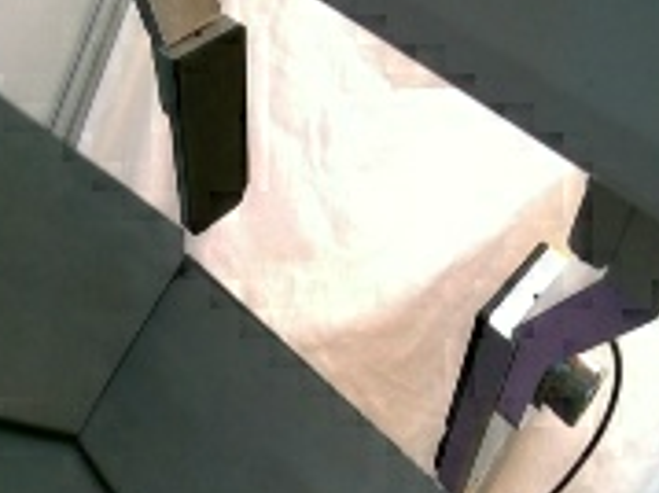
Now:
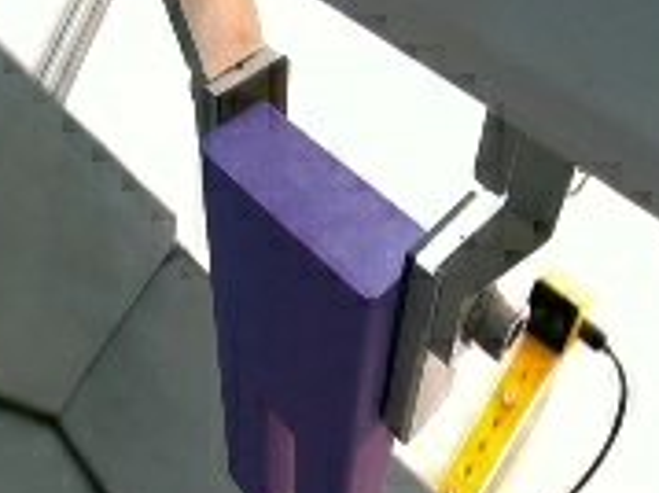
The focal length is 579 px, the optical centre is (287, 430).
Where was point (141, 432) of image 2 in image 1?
[153, 443]
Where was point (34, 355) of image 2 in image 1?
[52, 381]
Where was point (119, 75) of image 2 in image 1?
[132, 93]
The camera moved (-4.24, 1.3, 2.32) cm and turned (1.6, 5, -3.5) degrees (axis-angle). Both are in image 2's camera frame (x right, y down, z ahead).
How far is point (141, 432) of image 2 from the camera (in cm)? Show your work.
Same point in image 1: (153, 443)
Lens distortion: small
With the camera's turn undone = (153, 443) rotated by (-1.6, -5, 3.5) degrees = (97, 450)
Disparity in x = 97 - 141 = -44 px
Pixels from centre = 97 - 287 = -190 px
Depth = (focal length × move right - pixels from centre × move ahead) / disparity = (579 × (-4.24) - (-190) × 2.32) / (-44) = (-2454.96 - (-440.8)) / (-44) = -2014.16 / (-44) = 45.8 cm
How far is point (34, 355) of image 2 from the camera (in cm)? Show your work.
Same point in image 1: (52, 381)
Lens distortion: small, but non-square pixels can throw off triangulation
Depth ≈ 44.4 cm
